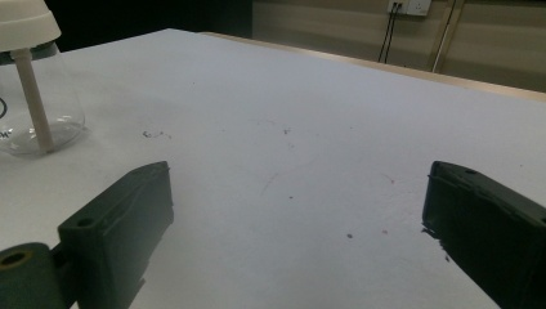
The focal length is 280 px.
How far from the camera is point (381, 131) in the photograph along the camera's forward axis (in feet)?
0.860

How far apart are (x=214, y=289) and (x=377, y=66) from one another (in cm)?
46.0

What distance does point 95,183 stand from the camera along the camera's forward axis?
0.207 metres

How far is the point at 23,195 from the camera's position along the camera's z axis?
19.7 cm

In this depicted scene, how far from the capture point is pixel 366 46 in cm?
143.1

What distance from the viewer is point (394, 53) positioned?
138.6cm

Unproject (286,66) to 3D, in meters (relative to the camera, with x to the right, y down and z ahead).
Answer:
(0.021, -0.130, 0.414)

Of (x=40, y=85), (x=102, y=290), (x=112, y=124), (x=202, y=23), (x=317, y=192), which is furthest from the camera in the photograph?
(x=202, y=23)

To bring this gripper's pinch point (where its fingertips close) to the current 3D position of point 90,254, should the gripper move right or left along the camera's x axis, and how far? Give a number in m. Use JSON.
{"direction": "left", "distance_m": 0.047}

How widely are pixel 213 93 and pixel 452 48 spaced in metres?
1.357

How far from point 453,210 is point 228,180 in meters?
0.155

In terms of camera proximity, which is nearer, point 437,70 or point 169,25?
point 169,25

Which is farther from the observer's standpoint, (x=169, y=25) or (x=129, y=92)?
(x=169, y=25)

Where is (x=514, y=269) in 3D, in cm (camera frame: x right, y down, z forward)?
(5.3, 2.5, 6.1)

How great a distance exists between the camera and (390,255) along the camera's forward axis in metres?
0.155

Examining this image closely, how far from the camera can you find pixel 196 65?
42.5 cm

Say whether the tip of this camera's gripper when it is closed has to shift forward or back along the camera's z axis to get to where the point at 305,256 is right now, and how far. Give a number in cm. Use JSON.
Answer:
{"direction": "forward", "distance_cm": 4.3}

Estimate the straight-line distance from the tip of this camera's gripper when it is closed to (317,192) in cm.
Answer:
9.0

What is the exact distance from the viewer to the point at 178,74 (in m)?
0.395

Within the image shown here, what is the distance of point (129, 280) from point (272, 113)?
0.241 metres

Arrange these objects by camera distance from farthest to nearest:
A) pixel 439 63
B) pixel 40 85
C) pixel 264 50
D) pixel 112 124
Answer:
pixel 439 63
pixel 264 50
pixel 112 124
pixel 40 85

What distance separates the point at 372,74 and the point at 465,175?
344 mm

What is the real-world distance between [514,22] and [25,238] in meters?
1.597

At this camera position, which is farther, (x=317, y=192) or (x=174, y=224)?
(x=317, y=192)

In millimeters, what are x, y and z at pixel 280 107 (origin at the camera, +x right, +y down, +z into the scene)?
(8, -51, 305)

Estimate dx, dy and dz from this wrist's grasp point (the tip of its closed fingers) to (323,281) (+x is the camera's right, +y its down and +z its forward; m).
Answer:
(0.018, 0.059, 0.031)

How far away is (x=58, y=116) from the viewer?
9.25 inches
